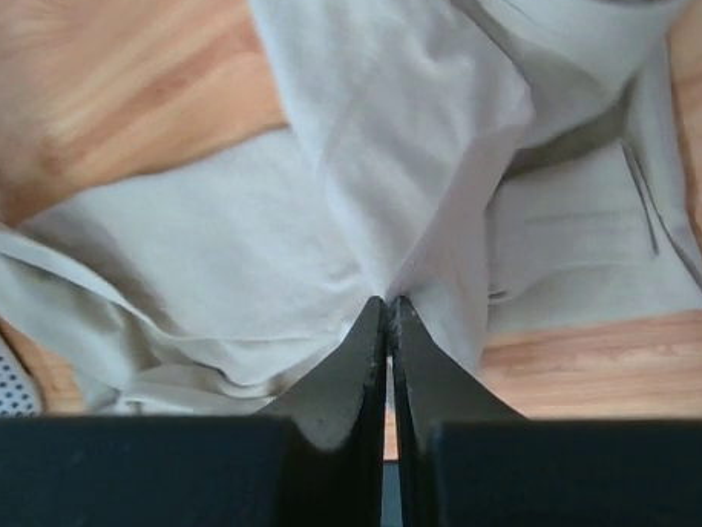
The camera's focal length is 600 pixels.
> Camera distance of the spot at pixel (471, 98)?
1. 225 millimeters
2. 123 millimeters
1.
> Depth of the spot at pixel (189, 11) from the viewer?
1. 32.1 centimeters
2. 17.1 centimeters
1.
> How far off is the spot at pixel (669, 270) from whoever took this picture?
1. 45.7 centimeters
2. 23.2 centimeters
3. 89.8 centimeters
2.
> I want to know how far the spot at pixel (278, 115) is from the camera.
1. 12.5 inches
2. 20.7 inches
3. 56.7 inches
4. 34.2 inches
1.
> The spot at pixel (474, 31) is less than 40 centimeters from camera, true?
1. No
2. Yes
2.
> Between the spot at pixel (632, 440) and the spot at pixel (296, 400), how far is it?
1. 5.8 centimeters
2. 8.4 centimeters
1.
